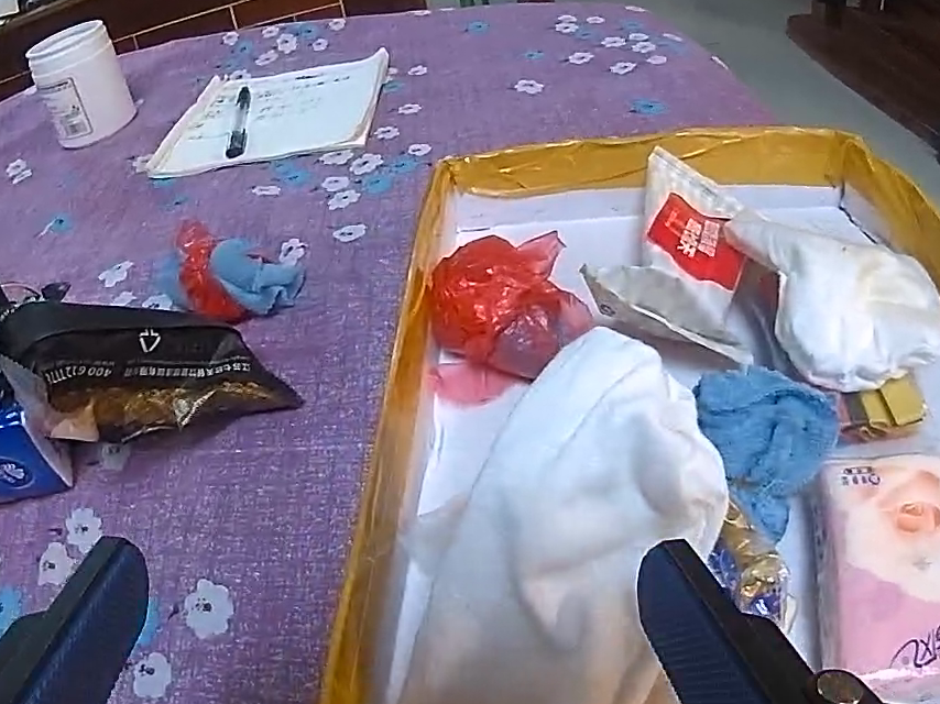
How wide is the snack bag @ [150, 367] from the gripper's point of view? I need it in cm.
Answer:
~4.8 centimetres
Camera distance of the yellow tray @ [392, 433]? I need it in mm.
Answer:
~215 millimetres
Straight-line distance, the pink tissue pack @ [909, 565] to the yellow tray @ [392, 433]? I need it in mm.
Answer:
~165 millimetres
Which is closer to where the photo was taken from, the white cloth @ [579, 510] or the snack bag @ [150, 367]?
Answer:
the white cloth
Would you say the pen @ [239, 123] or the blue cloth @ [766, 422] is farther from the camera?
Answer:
the pen
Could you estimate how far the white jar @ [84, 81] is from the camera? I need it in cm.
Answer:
~55.0 centimetres
